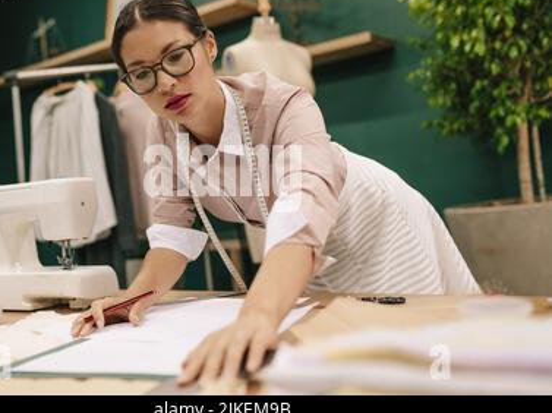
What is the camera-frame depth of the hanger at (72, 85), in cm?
331.2
